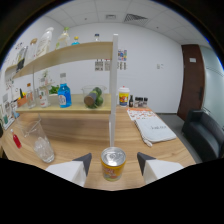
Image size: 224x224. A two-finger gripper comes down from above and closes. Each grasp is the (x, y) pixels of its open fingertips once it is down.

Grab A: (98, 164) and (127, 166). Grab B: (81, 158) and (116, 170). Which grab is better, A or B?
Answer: A

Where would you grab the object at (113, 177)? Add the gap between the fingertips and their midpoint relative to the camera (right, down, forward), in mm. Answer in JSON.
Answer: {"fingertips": [[97, 161], [129, 164]], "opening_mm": 75, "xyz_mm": [3, 117, 176]}

